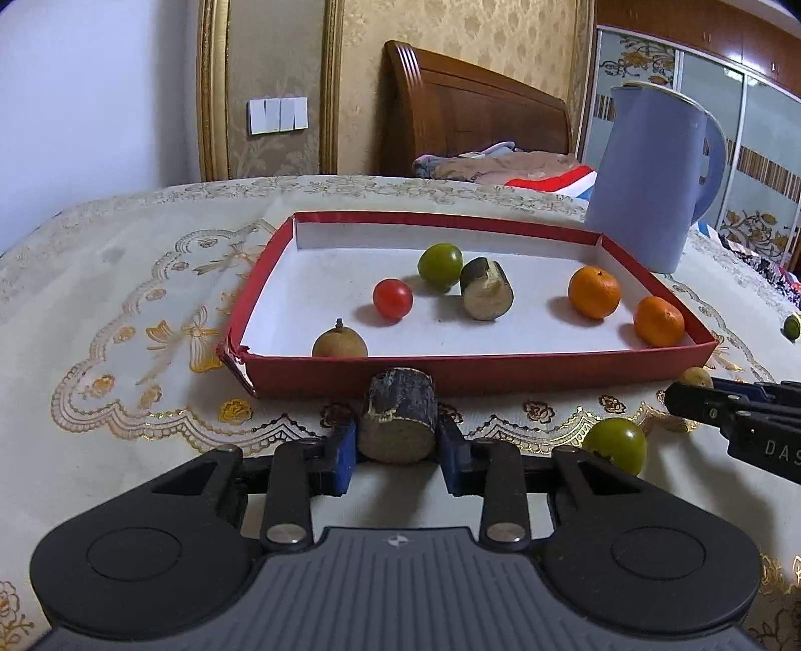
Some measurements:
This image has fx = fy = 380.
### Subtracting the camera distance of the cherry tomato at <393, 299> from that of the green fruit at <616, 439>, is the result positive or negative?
negative

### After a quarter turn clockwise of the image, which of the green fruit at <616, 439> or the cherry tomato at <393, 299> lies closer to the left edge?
the green fruit

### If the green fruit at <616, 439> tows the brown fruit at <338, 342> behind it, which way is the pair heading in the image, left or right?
right

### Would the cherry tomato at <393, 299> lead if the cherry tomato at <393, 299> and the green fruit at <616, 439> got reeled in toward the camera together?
no

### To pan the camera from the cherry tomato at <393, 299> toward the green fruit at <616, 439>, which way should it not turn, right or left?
left

